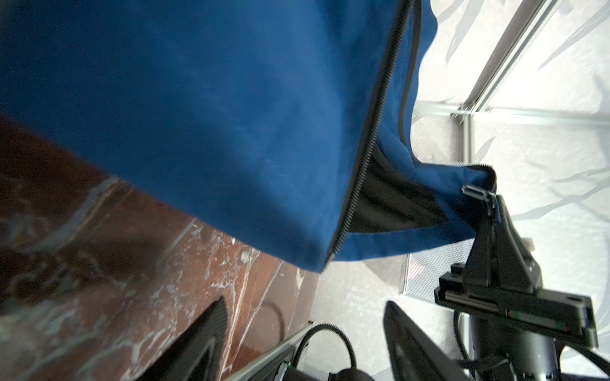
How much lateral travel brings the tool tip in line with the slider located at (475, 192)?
It comes to 0.160 metres to the right.
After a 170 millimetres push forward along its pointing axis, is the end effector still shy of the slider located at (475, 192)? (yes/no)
no
